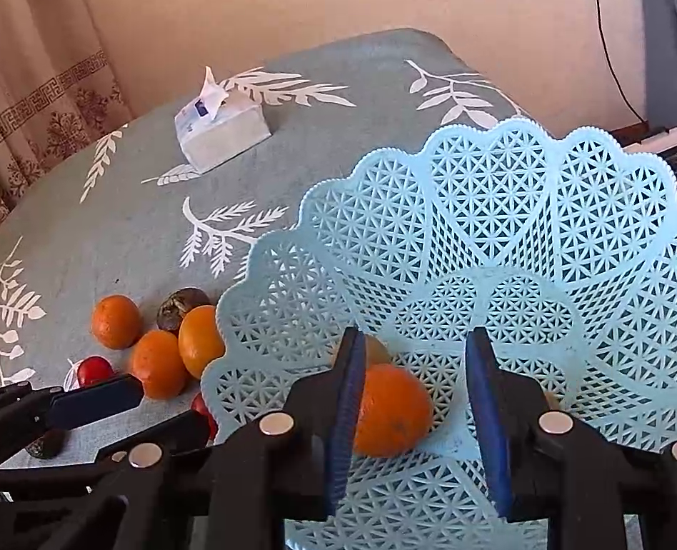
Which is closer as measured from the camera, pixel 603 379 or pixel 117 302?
pixel 603 379

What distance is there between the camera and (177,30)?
3.486 ft

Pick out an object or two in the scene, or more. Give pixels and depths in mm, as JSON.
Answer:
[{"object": "light blue lattice basket", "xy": [560, 219], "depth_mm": 200}, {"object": "tissue pack", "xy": [222, 132], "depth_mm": 431}]

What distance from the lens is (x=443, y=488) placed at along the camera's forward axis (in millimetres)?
151

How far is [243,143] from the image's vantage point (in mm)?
445

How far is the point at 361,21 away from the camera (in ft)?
3.558

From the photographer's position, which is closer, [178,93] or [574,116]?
[178,93]

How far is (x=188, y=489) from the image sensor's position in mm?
74

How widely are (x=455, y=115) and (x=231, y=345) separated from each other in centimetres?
27.2

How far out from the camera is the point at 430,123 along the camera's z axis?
355 millimetres

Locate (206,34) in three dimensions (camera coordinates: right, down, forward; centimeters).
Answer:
(-40.3, -66.2, 108.0)

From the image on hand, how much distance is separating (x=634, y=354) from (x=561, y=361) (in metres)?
0.034

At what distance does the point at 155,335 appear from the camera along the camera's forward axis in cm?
24.6

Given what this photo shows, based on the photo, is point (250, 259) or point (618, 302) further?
point (250, 259)

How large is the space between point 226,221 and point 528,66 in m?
1.221

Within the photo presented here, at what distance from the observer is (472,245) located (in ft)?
0.759

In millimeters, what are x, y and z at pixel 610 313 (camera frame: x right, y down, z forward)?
(116, 19, 165)
